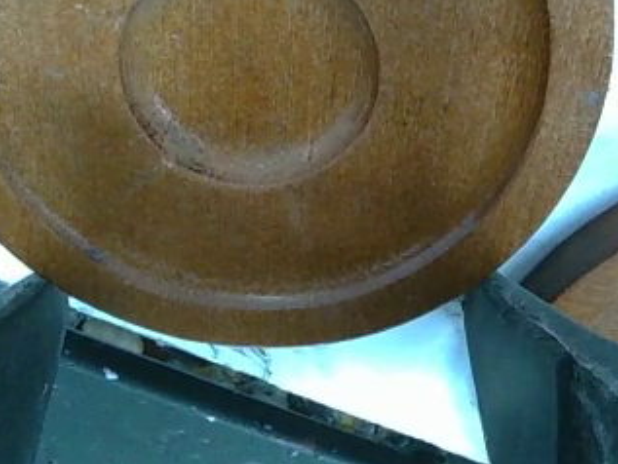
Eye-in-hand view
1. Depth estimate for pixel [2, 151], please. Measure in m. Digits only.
0.125
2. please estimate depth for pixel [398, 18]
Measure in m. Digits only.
0.115
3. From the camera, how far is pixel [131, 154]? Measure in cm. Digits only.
12.8
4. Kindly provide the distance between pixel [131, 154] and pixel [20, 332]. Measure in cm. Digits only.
3.4
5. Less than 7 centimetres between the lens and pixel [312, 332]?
no
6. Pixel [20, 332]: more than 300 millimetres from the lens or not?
no
